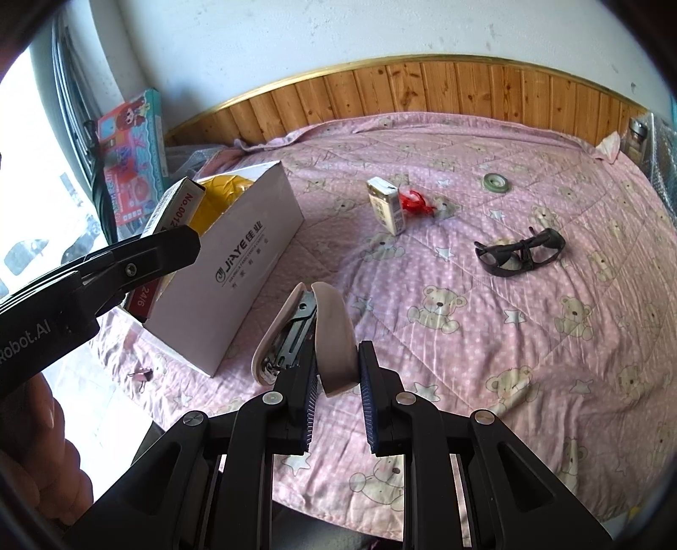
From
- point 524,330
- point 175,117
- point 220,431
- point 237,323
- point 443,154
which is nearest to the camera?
point 220,431

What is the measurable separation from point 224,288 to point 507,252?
34.9 cm

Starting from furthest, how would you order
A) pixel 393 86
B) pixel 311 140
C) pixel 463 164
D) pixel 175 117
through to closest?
pixel 175 117 → pixel 311 140 → pixel 393 86 → pixel 463 164

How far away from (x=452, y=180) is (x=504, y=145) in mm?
264

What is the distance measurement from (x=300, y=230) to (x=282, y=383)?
37.4 cm

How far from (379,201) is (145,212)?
86.1cm

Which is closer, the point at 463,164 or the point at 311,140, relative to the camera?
the point at 463,164

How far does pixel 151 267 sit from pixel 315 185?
1.623 feet

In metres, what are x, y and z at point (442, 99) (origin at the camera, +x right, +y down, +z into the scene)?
(0.286, -0.485, 0.532)

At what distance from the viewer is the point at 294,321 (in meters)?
0.136

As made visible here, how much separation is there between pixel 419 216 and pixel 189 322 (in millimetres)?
351

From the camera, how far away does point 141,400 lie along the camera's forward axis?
28.1cm

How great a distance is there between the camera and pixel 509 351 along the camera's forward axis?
21.4 cm

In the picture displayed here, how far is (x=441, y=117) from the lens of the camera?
56.5cm

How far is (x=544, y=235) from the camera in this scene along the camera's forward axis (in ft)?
0.872

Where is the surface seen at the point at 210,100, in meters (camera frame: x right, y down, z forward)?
(-0.458, -0.659, 0.704)

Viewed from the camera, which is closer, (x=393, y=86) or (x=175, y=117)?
(x=393, y=86)

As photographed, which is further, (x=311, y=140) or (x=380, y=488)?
(x=311, y=140)

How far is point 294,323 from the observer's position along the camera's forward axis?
0.136 m

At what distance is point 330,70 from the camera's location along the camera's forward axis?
1.819 ft

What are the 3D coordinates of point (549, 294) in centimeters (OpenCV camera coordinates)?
(25.8, 1.6, 23.5)

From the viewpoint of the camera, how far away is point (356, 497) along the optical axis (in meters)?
0.166

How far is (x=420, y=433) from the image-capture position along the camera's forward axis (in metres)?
0.062
